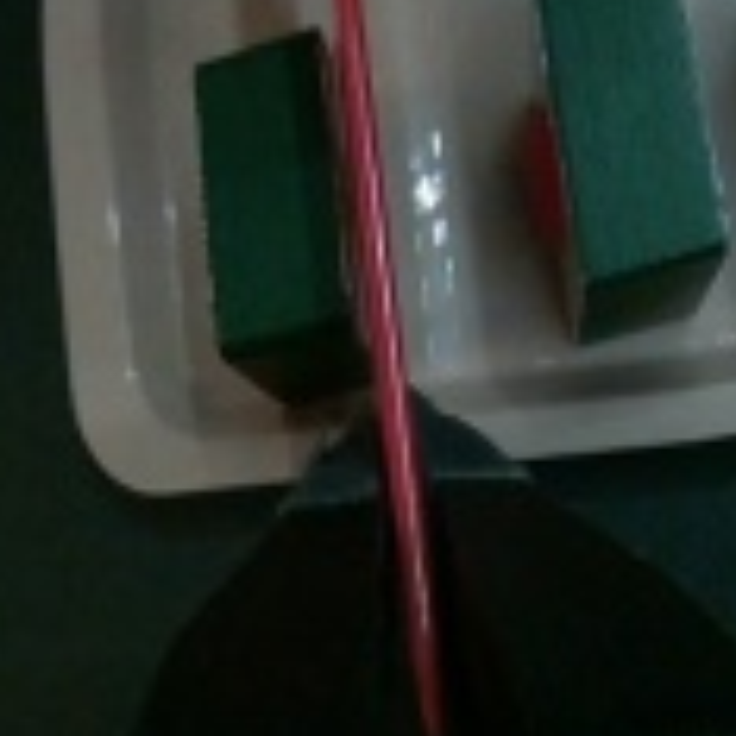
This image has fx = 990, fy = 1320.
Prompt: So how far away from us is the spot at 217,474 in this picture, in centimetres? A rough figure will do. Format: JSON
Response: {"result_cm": 19}

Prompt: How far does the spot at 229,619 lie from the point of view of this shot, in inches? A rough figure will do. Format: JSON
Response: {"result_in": 4}

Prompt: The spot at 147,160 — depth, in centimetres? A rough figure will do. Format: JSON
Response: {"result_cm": 20}

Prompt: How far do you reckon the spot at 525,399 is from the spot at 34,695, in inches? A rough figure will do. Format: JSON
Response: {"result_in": 4}

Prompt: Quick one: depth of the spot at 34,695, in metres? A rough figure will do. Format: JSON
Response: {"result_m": 0.20}

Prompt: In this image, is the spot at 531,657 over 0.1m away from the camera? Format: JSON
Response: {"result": false}

